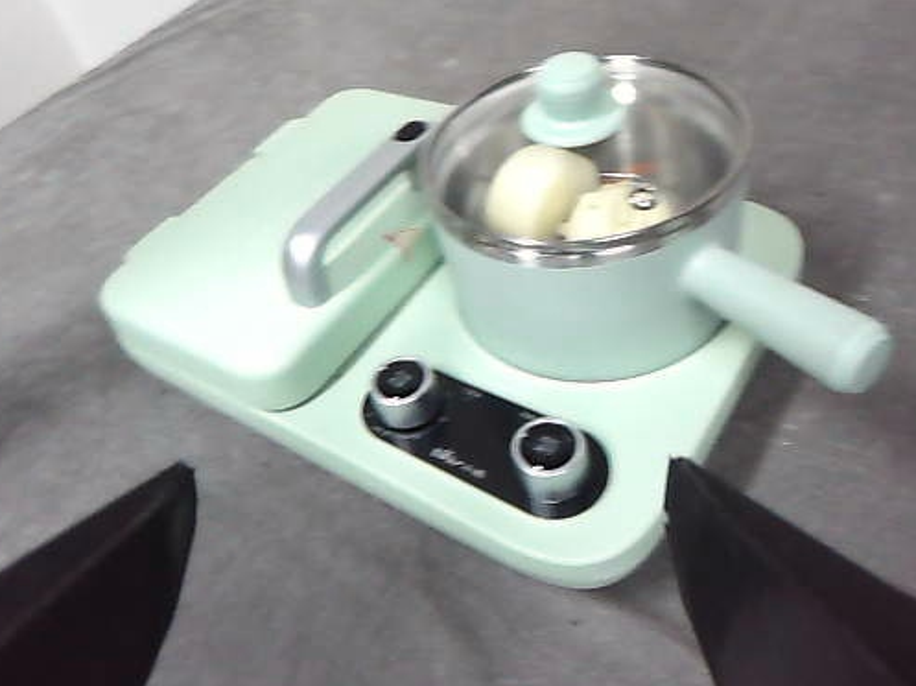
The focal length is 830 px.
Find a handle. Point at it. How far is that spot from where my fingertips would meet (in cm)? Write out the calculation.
Where the fingertips would meet: pixel (436, 488), depth ≈ 12.3 cm
Handle: pixel (784, 314), depth ≈ 34.2 cm
Ahead = object depth − fingertip depth = 34.2 − 12.3 = 21.9 cm
Right of the fingertips ≈ 14.4 cm
Down from the fingertips ≈ -1.9 cm
Straight-line distance = √(ahead² + right² + down²) = √(21.9² + 14.4² + (-1.9)²) = 26.3 cm
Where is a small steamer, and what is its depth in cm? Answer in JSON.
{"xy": [588, 292], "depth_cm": 37.0}
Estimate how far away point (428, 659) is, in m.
0.388
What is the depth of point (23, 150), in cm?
86.3
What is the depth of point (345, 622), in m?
0.410
